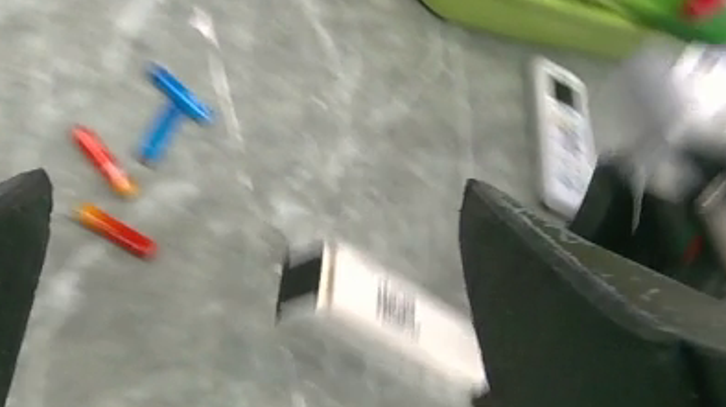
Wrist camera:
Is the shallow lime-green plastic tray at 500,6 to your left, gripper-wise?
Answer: No
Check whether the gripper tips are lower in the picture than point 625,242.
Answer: No
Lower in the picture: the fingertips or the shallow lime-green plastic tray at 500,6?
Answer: The fingertips
